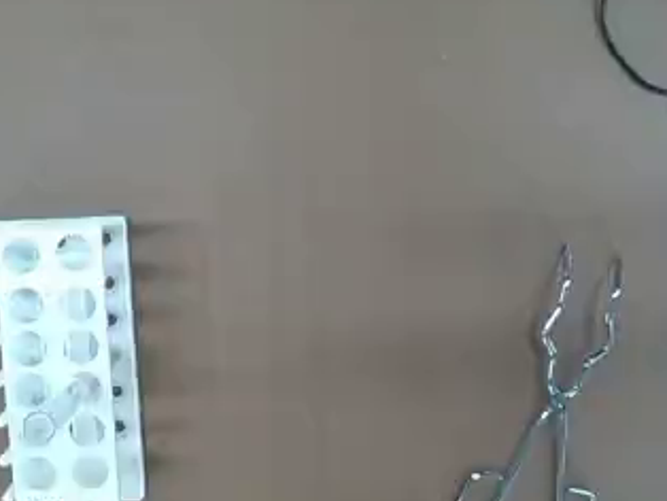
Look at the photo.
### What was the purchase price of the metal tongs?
The photo cannot show that.

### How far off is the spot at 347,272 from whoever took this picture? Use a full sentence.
The distance between the lens and the spot at 347,272 is 24.5 in.

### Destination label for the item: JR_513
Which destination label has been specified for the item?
JR_513

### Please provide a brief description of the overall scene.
The photo looks down on a plain brownish-grey surface. A white rack with two columns of round holes stands at the left, and a pair of metal tongs lies at the lower right. Part of a thin, dark, curved object is visible in the upper right corner.

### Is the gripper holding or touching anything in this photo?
No gripper is visible in the photo, and nothing is seen being held.

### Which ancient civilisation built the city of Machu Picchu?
The Inca civilisation

